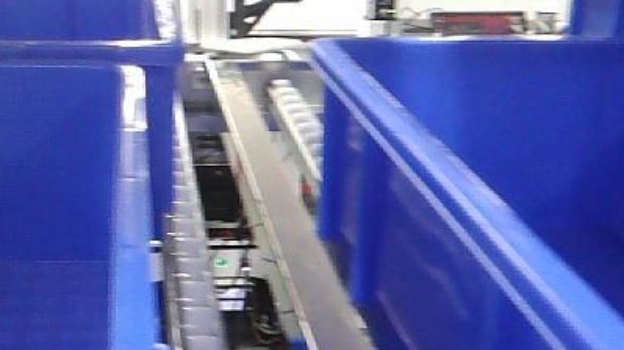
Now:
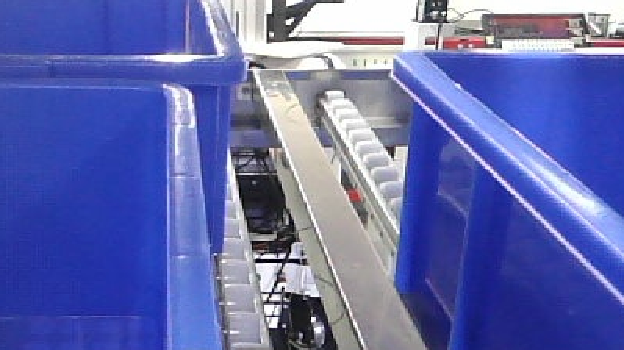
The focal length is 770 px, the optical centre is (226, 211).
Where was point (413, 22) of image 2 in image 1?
[365, 20]
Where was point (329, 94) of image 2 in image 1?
[276, 82]
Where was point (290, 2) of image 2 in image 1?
[249, 1]
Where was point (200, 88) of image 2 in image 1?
[151, 68]
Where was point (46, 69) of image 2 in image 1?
[18, 52]
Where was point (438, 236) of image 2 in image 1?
[347, 190]
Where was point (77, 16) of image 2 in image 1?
[44, 11]
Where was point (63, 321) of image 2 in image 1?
[35, 266]
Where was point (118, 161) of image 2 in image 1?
[80, 129]
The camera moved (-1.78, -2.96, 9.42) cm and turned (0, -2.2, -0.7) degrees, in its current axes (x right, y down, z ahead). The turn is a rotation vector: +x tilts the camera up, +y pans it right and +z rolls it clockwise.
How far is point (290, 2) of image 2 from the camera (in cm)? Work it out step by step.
Same point in image 1: (249, 1)
Lens distortion: small
Corrected for the turn = (249, 1) rotated by (0, 2.2, 0.7) degrees = (281, 1)
Shift in x = 281 - 290 = -9 px, too small to triangulate
Depth ~ 224.5 cm
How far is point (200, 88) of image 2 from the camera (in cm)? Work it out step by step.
Same point in image 1: (151, 68)
Lens distortion: small
Corrected for the turn = (151, 68) rotated by (0, 2.2, 0.7) degrees = (182, 68)
Shift in y = 68 - 88 = -20 px
Pixels from centre = 68 - 211 = -143 px
Depth = (focal length * move down - pixels from centre * move ahead) / shift = (770 * (-2.96) - (-143) * 9.42) / (-20) = (-2279.2 - (-1347.06)) / (-20) = -932.14 / (-20) = 46.6 cm
